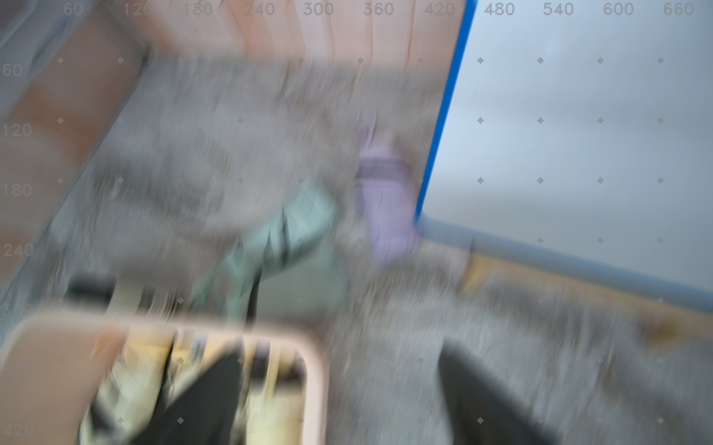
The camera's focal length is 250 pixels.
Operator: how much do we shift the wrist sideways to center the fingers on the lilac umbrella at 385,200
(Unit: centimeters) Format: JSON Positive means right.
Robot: {"right_cm": 5.4}
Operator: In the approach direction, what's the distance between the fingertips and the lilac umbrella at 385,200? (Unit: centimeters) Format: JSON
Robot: {"result_cm": 23.9}
